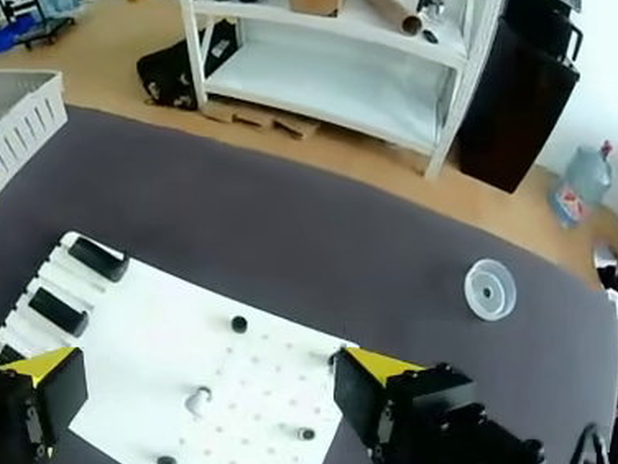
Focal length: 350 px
the surface at x=176, y=292 depth value: 27.0 centimeters.
Distance (the surface at x=143, y=410, the surface at x=176, y=292): 10.3 centimeters.
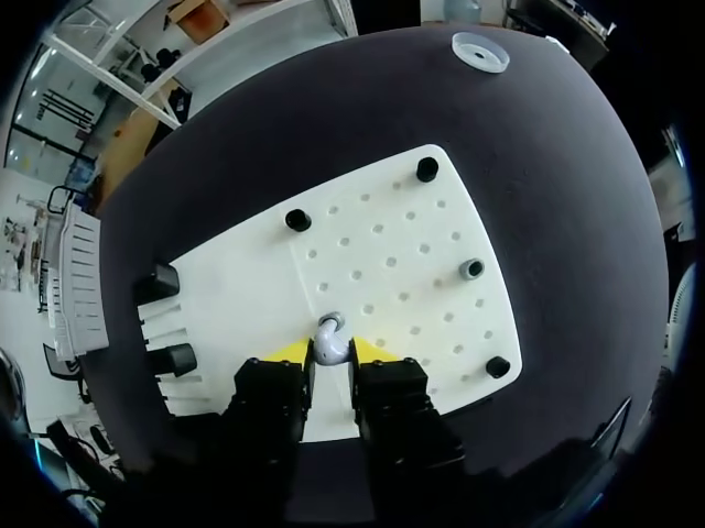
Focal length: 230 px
the surface at x=261, y=226 depth value: 14.5 centimeters.
Distance (the surface at x=491, y=136, the surface at x=261, y=226): 17.6 centimeters.
